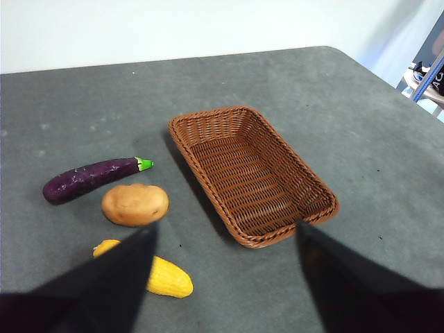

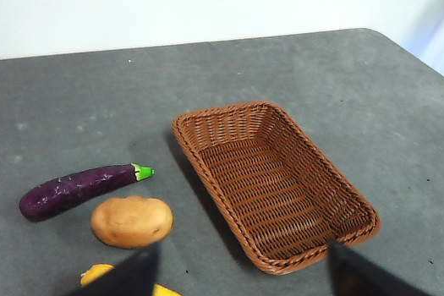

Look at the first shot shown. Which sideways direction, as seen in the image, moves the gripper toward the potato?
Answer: left
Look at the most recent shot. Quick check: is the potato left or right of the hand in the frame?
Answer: left
